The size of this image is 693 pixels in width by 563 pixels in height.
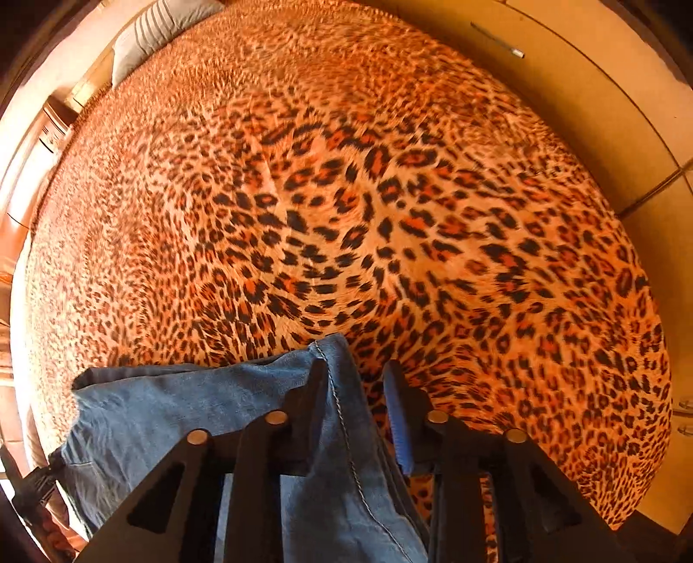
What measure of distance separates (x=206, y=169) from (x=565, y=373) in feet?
1.107

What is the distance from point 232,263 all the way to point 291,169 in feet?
0.278

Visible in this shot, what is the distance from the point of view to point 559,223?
0.153 m

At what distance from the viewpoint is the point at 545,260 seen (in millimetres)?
151

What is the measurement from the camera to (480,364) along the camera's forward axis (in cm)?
15.0

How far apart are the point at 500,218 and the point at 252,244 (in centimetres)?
17.8

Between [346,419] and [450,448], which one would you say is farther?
[346,419]

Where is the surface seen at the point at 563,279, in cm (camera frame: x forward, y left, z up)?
(14.6, -15.3, 1.1)

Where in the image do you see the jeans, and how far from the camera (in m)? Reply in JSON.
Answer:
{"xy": [195, 402], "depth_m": 0.158}

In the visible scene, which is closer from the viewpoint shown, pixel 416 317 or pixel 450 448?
pixel 450 448

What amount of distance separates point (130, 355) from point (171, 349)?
7.4 cm

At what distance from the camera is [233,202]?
7.50 inches

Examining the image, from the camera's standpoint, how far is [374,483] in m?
0.119

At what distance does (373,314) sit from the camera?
0.165 m

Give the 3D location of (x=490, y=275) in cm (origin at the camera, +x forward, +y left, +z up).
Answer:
(15.6, -9.0, 1.2)

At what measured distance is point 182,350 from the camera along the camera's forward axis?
18.6 centimetres

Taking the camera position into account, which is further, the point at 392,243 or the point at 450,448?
the point at 392,243

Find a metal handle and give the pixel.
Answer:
(498, 40)

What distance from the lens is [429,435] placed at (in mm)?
72
